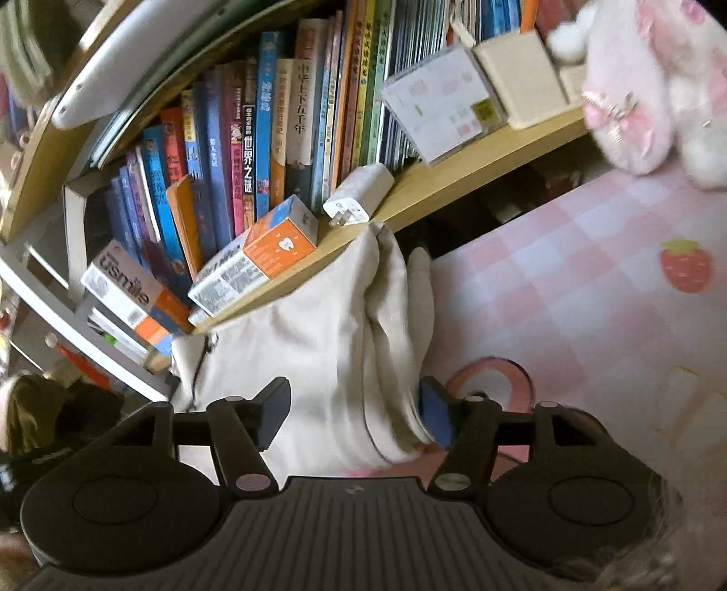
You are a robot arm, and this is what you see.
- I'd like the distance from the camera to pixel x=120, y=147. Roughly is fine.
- 25 cm
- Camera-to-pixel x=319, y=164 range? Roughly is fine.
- 30 cm
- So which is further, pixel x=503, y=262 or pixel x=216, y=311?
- Pixel x=216, y=311
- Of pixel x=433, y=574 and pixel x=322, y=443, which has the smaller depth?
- Pixel x=433, y=574
